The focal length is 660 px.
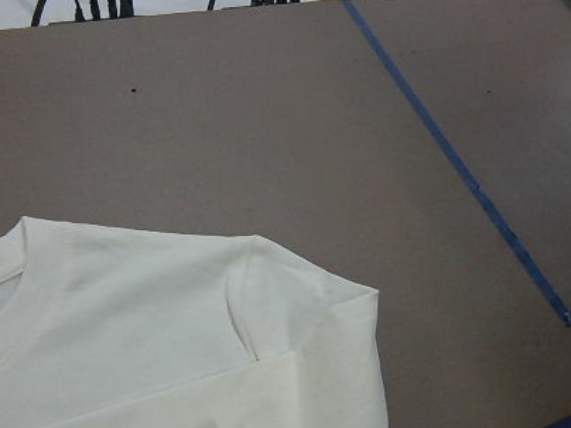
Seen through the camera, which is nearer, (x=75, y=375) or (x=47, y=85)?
(x=75, y=375)

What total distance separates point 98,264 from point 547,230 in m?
0.31

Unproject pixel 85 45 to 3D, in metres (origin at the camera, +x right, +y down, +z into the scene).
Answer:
(-0.147, -0.123, 0.493)

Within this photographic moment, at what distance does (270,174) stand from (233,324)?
0.12m

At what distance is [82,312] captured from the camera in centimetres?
36.2

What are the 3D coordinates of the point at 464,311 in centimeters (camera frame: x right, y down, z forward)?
(11.5, 6.3, 41.8)

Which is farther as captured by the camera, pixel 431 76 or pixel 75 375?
pixel 431 76

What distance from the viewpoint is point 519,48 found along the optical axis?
24.06 inches

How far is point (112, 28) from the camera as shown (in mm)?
510

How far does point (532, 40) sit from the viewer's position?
0.62 metres

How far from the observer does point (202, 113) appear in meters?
0.48

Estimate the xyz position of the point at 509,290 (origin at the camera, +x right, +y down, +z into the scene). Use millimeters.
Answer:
(150, 51, 436)

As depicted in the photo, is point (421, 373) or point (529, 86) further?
point (529, 86)

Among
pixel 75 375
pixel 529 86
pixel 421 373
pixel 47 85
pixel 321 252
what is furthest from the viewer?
pixel 529 86

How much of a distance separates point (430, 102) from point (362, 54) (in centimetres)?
7.0

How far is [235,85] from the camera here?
500 millimetres

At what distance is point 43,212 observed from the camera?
399 millimetres

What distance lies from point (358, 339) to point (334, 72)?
260 millimetres

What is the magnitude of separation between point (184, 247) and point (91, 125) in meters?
0.12

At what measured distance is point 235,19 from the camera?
0.55m

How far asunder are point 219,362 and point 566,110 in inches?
15.21

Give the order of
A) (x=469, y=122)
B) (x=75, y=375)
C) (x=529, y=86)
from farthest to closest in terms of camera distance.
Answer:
1. (x=529, y=86)
2. (x=469, y=122)
3. (x=75, y=375)

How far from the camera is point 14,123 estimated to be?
0.43m
